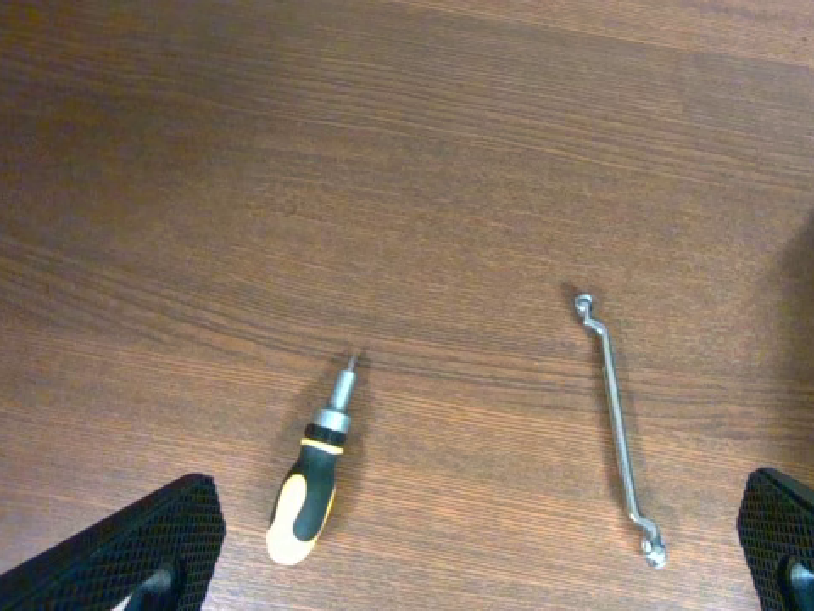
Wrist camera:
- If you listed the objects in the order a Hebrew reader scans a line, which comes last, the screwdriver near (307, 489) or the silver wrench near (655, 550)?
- the screwdriver
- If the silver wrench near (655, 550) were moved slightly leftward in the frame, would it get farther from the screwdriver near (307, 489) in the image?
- no
